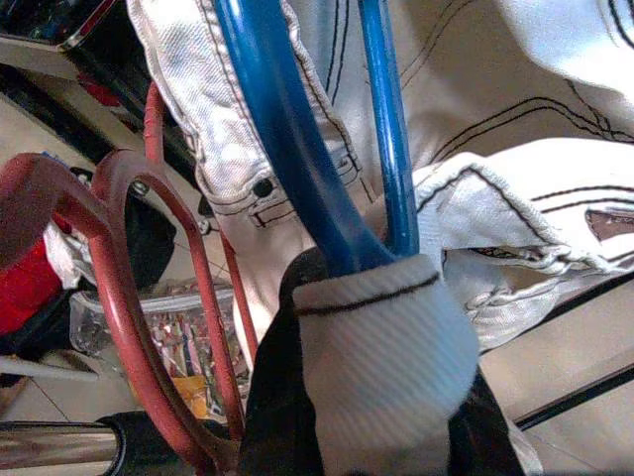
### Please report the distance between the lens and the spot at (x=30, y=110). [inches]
41.5 inches

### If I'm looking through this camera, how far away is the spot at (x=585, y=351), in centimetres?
76.7 centimetres

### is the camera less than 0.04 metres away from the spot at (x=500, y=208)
nope

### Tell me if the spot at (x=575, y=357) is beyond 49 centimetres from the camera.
yep

